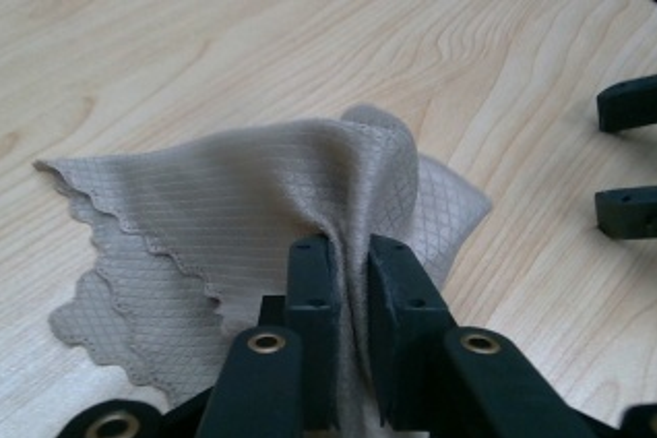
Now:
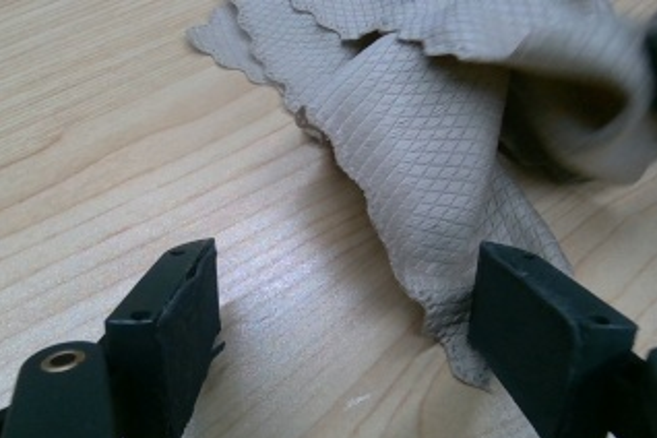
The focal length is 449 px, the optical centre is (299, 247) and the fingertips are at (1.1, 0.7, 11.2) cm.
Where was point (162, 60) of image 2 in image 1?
[26, 355]
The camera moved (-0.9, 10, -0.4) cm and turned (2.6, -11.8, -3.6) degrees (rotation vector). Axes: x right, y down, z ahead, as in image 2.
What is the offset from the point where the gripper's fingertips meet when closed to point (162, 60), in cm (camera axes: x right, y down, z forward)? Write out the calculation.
Same point in image 1: (26, 355)
Lens distortion: small
With the camera's turn undone = (26, 355) rotated by (-2.6, 11.8, 3.6) degrees = (132, 352)
Shift in y = 352 − 60 = 292 px
Pixels from centre = 352 − 247 = 105 px
Depth = (focal length × move down − pixels from centre × move ahead) / shift = (449 × 10 − 105 × (-0.4)) / 292 = (4490 − (-42)) / 292 = 4532 / 292 = 15.5 cm
Right of the camera = (x − centre x) × depth / focal length = (162 − 299) × 15.5 / 449 = -4.7 cm
Down from the camera = (y − centre y) × depth / focal length = (60 − 247) × 15.5 / 449 = -6.5 cm
Offset = (right, down, depth) − fingertips = (-4.7, -6.5, 15.5) − (1.1, 0.7, 11.2) = (-5.8, -7.2, 4.3) cm
Between the fingers? no
